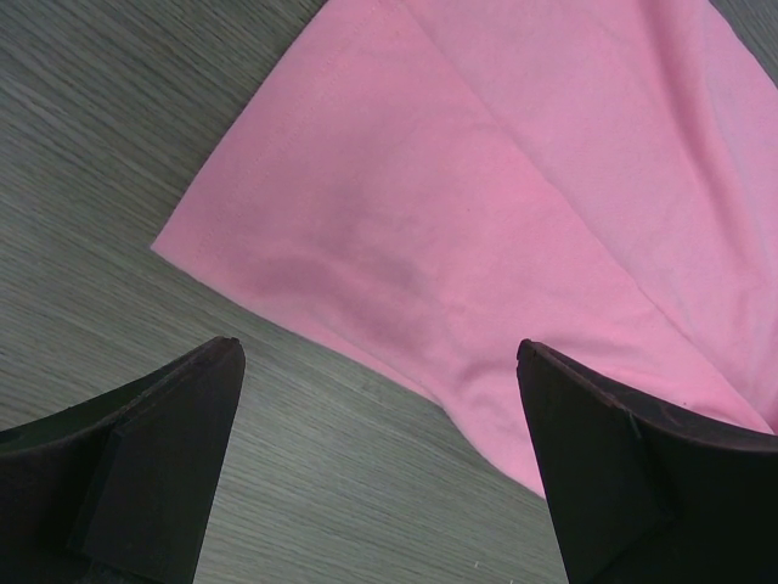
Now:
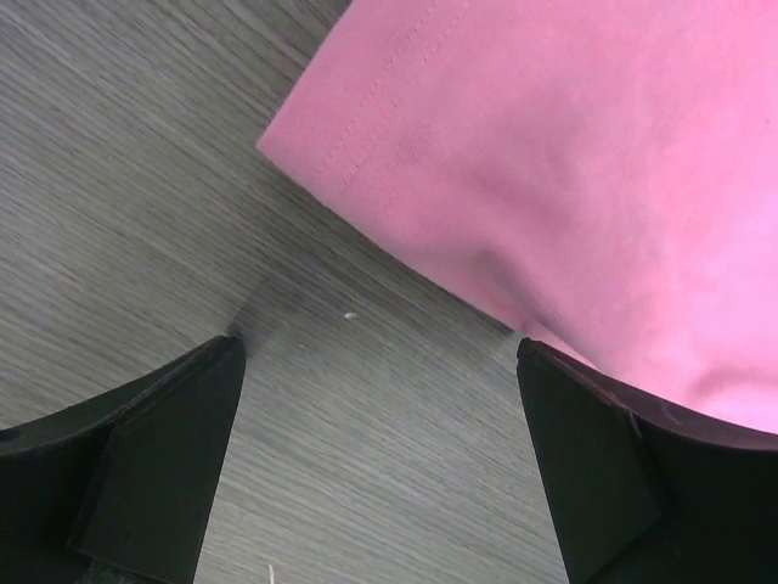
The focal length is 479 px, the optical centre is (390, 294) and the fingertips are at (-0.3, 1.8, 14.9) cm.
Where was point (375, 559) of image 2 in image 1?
[265, 559]
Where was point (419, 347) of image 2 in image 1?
[277, 375]
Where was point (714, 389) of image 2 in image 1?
[473, 376]
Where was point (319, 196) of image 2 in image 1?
[195, 276]
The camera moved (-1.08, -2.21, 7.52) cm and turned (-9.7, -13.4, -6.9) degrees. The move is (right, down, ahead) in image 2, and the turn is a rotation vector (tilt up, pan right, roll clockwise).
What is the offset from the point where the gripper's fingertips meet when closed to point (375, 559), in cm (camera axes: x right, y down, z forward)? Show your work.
Match in image 1: (265, 559)
Lens distortion: small
With the camera's turn undone = (265, 559) rotated by (9.7, 13.4, 6.9) degrees = (361, 445)
Shift in y = 445 - 559 = -114 px
Pixels from centre = 445 - 294 = 151 px
Depth = (focal length × move down - pixels from centre × move ahead) / shift = (479 × (-2.21) - 151 × 7.52) / (-114) = (-1058.59 - 1135.52) / (-114) = -2194.11 / (-114) = 19.2 cm
Right of the camera = (x - centre x) × depth / focal length = (375 - 390) × 19.2 / 479 = -0.6 cm
Down from the camera = (y - centre y) × depth / focal length = (559 - 294) × 19.2 / 479 = 10.6 cm
Offset = (right, down, depth) - fingertips = (-0.6, 10.6, 19.2) - (-0.3, 1.8, 14.9) = (-0.3, 8.8, 4.3) cm
Would the fingertips close on that exact spot? no
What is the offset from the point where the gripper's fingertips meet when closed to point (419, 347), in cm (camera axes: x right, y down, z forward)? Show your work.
Match in image 1: (277, 375)
Lens distortion: small
With the camera's turn undone = (277, 375) rotated by (9.7, 13.4, 6.9) degrees = (388, 285)
Shift in y = 285 - 347 = -62 px
Pixels from centre = 285 - 294 = -9 px
Depth = (focal length × move down - pixels from centre × move ahead) / shift = (479 × (-2.21) - (-9) × 7.52) / (-62) = (-1058.59 - (-67.68)) / (-62) = -990.91 / (-62) = 16.0 cm
Right of the camera = (x - centre x) × depth / focal length = (419 - 390) × 16.0 / 479 = 1.0 cm
Down from the camera = (y - centre y) × depth / focal length = (347 - 294) × 16.0 / 479 = 1.8 cm
Offset = (right, down, depth) - fingertips = (1.0, 1.8, 16.0) - (-0.3, 1.8, 14.9) = (1.3, 0.0, 1.1) cm
Would the fingertips close on that exact spot? maybe
